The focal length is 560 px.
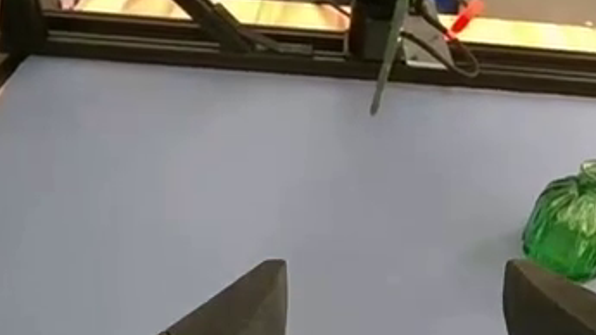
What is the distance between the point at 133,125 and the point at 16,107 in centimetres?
11.2

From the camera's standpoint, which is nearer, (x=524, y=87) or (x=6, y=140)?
(x=6, y=140)

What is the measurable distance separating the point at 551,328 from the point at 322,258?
0.321 meters

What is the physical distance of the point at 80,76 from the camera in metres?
0.584

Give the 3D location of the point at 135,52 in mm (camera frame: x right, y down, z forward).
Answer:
(-166, -118, 606)

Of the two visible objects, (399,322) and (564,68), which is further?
(564,68)

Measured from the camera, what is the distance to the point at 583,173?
0.368 meters

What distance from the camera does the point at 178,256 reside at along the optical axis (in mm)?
401

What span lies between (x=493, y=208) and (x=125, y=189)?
295mm

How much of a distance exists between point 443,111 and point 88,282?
357mm

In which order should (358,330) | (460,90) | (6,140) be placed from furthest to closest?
(460,90) > (6,140) > (358,330)

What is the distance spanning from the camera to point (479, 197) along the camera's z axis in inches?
17.80

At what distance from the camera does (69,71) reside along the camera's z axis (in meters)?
0.593

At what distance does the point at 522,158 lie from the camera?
0.496m

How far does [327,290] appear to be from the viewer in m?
0.378

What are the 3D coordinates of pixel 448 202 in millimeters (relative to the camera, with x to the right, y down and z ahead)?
(124, 29, 448)

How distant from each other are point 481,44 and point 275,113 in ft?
0.862

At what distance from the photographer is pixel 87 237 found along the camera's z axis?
1.357ft

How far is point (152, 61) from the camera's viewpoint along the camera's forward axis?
60.8cm

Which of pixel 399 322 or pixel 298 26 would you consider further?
pixel 298 26

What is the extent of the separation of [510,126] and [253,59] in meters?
0.272

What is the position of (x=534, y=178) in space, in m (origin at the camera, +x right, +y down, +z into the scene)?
(0.209, 0.010, 0.474)

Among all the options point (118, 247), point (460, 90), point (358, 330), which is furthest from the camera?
point (460, 90)
